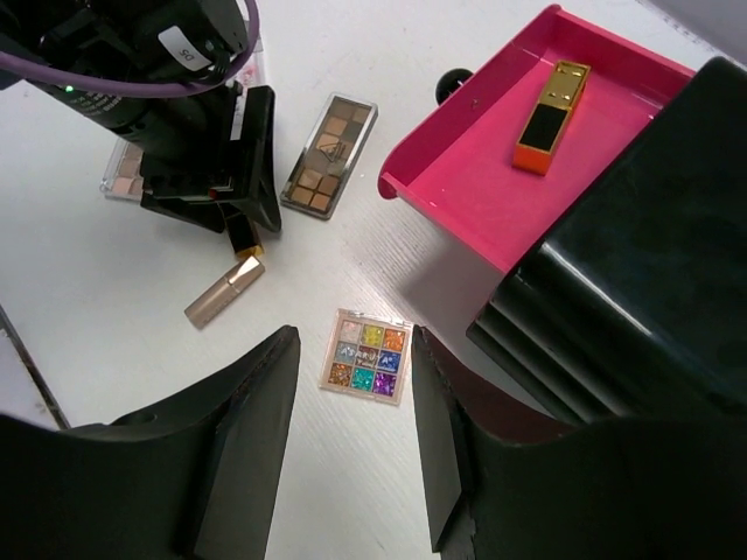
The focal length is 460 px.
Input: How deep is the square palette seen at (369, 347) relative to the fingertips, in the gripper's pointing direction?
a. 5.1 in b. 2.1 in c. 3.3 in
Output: a
